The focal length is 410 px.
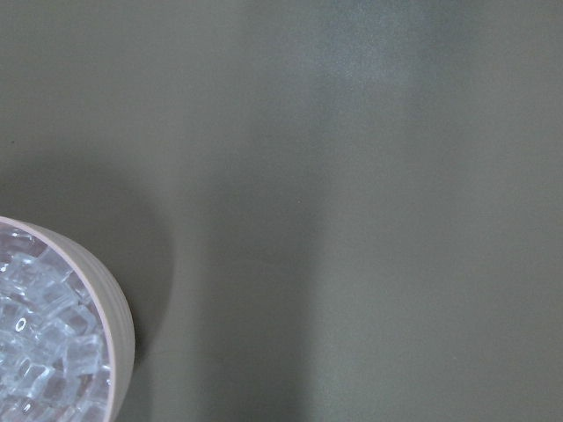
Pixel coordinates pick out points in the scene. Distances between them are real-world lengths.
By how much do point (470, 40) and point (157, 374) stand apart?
1.241 feet

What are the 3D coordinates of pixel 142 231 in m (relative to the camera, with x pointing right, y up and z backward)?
(-0.121, -0.019, -0.351)

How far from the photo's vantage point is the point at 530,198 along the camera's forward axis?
31.7 centimetres

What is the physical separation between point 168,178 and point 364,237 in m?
0.17

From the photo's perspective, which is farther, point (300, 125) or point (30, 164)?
point (30, 164)

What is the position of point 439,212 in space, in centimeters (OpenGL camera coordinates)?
(12.5, -0.2, -32.4)

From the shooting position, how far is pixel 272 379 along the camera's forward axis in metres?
0.34

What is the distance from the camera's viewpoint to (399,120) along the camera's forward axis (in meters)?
0.33

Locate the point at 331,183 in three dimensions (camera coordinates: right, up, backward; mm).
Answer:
(40, 22, -334)

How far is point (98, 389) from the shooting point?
295mm

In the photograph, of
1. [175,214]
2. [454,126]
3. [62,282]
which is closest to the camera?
[62,282]

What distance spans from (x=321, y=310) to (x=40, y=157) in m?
0.28

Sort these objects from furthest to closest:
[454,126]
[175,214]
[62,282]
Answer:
[175,214] > [454,126] > [62,282]

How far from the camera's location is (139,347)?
1.149 feet

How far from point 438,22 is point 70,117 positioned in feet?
1.06

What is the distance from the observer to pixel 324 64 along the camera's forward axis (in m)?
0.34

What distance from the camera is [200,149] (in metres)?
0.35

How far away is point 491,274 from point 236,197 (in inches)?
8.40

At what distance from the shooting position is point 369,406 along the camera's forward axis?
0.33 m

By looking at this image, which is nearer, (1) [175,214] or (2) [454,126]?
(2) [454,126]

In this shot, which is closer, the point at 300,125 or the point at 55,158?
the point at 300,125

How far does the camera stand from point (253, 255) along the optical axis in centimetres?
34.0

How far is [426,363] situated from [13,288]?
319 millimetres
